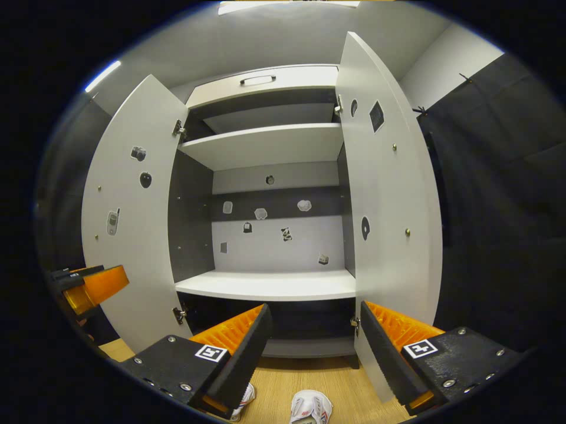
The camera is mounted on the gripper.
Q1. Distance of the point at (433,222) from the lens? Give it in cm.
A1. 11.6 cm

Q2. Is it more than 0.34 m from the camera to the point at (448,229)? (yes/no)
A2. yes

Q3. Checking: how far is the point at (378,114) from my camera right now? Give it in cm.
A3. 19.2 cm

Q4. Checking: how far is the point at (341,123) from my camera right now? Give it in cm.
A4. 39.9 cm

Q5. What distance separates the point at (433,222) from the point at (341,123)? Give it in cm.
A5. 38.3 cm

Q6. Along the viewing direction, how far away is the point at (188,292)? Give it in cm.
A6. 42.2 cm

